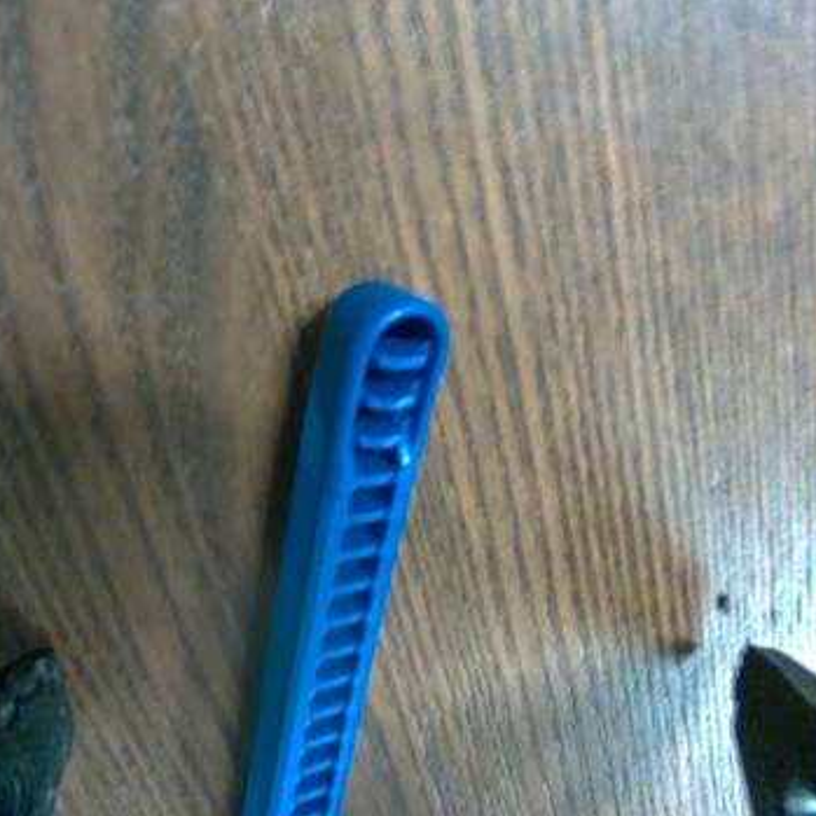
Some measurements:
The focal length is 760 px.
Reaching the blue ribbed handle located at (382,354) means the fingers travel 0 centimeters right, 5 centimeters up and 0 centimeters back.
